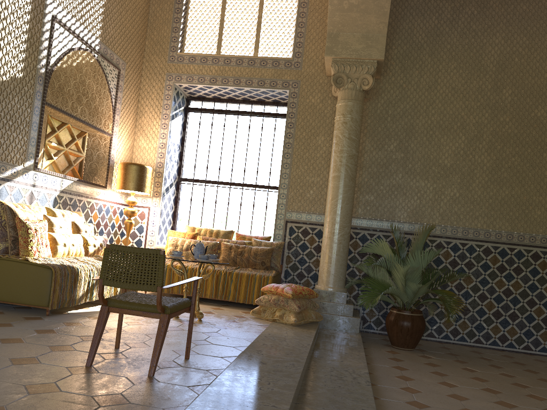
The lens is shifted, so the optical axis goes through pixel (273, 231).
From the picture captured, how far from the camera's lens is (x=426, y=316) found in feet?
34.0

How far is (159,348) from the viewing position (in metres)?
4.58

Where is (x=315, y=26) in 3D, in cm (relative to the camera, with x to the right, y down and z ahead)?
(99, -476, 1097)

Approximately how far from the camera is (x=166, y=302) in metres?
4.92

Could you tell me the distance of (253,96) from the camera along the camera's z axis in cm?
1181

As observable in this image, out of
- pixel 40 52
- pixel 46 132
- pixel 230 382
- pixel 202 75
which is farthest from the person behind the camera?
pixel 202 75

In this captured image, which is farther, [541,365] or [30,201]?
[541,365]

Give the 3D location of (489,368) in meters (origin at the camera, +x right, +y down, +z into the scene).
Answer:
(3.76, 2.38, 8.24)

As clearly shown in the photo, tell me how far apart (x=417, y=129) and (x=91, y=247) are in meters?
7.28

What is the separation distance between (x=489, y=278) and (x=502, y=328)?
1.09 metres

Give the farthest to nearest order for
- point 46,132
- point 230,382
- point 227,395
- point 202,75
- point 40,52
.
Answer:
point 202,75, point 46,132, point 40,52, point 230,382, point 227,395

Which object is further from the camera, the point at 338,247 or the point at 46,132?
the point at 338,247

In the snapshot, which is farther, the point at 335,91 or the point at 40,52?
the point at 335,91

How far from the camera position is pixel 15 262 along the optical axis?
22.2ft

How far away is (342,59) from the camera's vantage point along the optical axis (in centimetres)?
980

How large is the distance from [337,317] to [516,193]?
187 inches

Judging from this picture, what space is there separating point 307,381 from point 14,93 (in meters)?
6.20

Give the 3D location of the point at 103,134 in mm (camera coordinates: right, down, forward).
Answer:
(-3653, -2094, 10187)

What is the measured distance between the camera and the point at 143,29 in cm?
1140

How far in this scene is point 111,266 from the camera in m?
4.63

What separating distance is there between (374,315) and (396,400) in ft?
15.6

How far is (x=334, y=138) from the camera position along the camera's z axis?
32.9 feet

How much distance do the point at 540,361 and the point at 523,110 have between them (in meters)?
5.27
